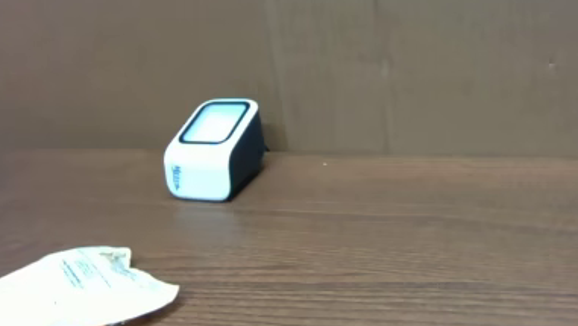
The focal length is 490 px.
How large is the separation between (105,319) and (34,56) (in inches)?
24.18

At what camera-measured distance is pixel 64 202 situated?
0.668 meters

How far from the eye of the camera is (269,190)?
608 millimetres

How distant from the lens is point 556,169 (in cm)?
54.2

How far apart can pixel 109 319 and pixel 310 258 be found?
0.173m

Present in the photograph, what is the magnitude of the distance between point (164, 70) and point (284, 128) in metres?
0.201

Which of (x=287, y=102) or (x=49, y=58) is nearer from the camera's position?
(x=287, y=102)

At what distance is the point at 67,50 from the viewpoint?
0.823 metres

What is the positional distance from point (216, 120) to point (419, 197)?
0.270 meters

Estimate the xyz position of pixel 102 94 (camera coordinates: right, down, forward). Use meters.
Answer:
(-0.294, -0.108, 0.831)

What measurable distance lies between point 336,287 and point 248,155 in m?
0.250

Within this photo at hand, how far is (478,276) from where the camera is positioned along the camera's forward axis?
0.393 metres

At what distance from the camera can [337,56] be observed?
0.629 metres

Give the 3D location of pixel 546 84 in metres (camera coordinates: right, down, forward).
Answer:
(0.299, -0.092, 0.540)

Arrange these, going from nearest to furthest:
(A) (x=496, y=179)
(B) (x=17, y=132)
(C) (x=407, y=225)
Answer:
(C) (x=407, y=225) < (A) (x=496, y=179) < (B) (x=17, y=132)

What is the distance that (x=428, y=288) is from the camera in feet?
1.278

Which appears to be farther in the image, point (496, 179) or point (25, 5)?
point (25, 5)

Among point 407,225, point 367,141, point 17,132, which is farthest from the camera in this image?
point 17,132

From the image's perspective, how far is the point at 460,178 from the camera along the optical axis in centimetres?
56.0

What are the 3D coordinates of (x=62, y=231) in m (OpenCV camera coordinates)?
(-0.253, 0.078, 0.590)

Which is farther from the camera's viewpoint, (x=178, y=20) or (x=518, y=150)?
(x=178, y=20)

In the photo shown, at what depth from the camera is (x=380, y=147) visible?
65.8 cm

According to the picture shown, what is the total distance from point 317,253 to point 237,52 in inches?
13.36
